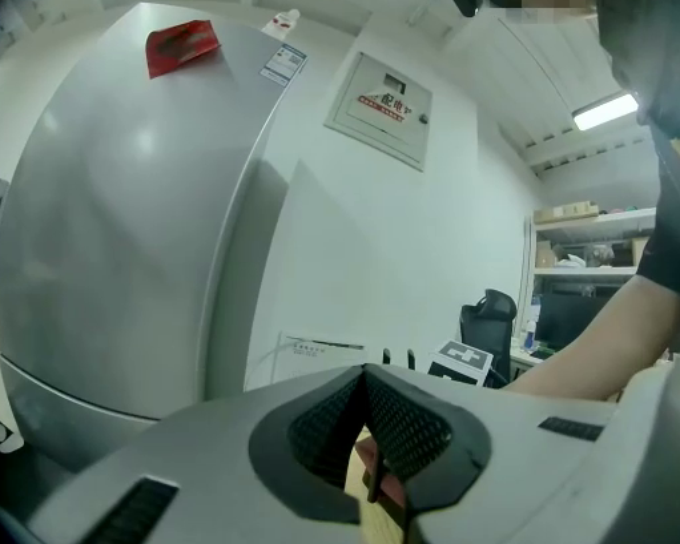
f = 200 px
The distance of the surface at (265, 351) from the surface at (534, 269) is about 83.5 inches.
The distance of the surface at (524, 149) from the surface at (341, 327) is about 110.0 inches.
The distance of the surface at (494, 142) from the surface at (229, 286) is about 90.8 inches.
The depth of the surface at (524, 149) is 59.7 inches.
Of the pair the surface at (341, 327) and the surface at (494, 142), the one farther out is the surface at (494, 142).
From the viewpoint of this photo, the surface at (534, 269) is 52.2 inches away.
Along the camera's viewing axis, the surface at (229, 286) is 30.1 inches out.
